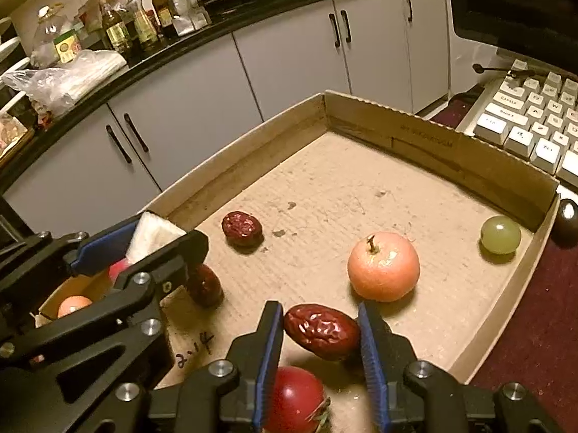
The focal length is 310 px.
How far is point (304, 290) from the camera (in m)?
0.170
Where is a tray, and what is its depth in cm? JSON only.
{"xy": [340, 168], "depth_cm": 23.2}
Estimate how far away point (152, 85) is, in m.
0.650
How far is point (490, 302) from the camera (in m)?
0.145
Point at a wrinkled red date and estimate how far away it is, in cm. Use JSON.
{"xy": [326, 332], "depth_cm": 10.8}
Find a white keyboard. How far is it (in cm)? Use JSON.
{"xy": [551, 121], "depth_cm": 18.7}
